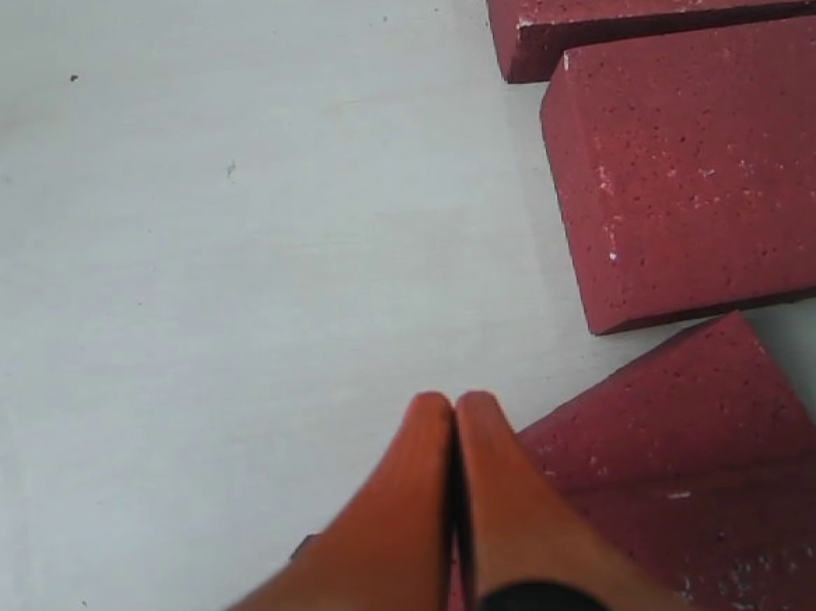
Input: Along the direction of approach, how far does the second-row brick at (728, 171) lie ahead of the tips?
Output: 17.6 cm
Input: Left or right of the gripper: the second-row brick at (728, 171)?
Output: Right
